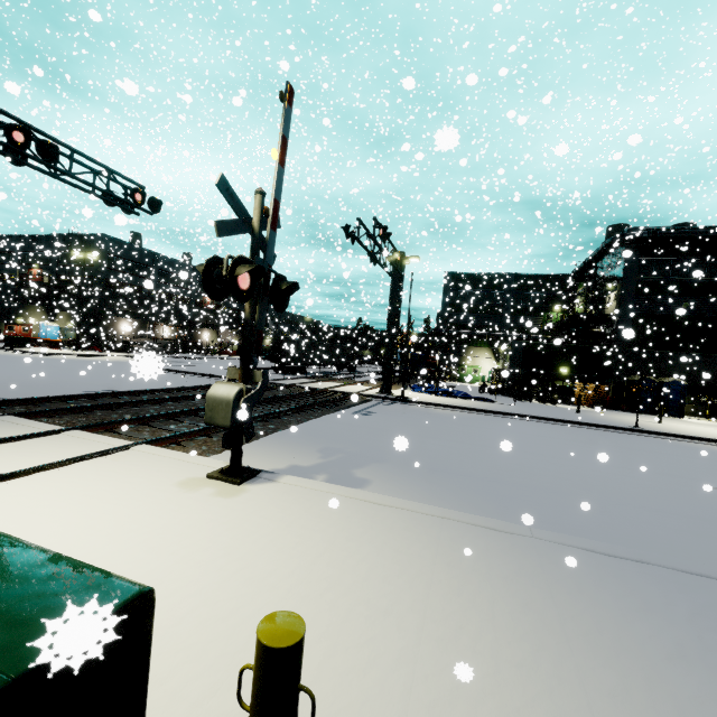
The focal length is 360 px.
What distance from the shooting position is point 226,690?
8.11 feet

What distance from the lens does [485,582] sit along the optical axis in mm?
4000

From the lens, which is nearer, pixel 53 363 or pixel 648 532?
pixel 648 532

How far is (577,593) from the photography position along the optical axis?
3.95 meters

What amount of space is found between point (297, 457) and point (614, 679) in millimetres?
6948

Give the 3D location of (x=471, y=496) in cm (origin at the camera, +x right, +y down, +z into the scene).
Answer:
(229, 282, 730)

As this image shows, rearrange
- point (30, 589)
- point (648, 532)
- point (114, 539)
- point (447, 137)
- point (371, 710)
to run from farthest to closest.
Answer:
point (648, 532), point (114, 539), point (371, 710), point (30, 589), point (447, 137)

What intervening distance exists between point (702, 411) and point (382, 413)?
28.3 m

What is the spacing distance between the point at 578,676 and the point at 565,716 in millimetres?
458

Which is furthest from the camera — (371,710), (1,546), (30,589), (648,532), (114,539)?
(648,532)

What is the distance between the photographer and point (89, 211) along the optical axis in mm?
6277

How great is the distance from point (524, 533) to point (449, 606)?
226cm

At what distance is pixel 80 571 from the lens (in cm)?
202

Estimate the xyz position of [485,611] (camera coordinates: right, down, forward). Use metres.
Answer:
(1.25, 2.49, 3.53)

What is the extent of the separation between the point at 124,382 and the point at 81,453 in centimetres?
1432

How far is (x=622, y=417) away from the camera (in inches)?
953

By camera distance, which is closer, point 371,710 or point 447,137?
point 447,137

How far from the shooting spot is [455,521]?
17.9 feet

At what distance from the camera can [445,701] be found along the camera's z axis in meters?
2.54

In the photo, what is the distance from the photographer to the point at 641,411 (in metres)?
27.7

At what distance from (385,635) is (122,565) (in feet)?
9.04

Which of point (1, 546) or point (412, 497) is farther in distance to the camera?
point (412, 497)

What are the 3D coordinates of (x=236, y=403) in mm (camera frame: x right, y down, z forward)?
(-2001, 747, 5902)
